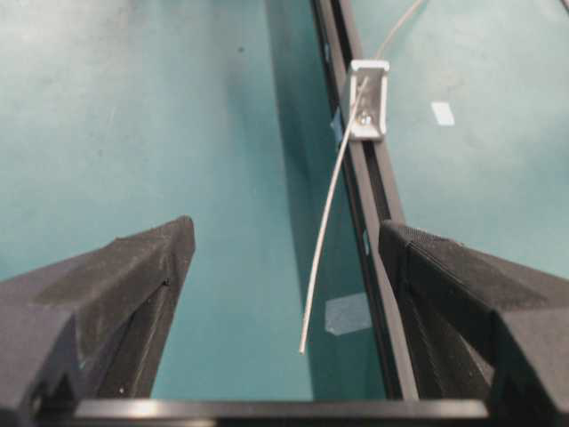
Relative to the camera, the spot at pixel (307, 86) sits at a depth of 35.2 cm.
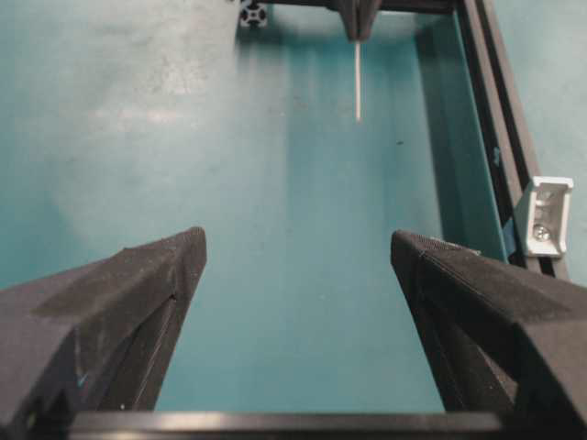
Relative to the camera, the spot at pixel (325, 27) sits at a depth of 44.0 cm.
